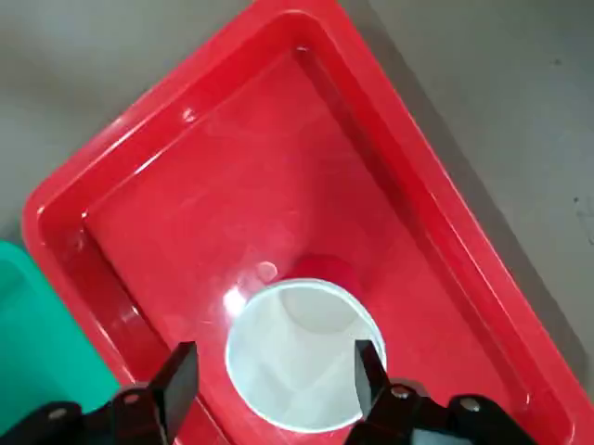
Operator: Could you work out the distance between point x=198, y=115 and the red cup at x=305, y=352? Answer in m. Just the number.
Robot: 0.170
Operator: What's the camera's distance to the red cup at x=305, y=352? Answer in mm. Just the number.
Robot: 221
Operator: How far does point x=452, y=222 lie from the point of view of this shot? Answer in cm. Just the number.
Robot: 20.3
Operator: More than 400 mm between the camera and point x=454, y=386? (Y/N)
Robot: N
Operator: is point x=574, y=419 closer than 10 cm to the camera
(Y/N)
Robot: N
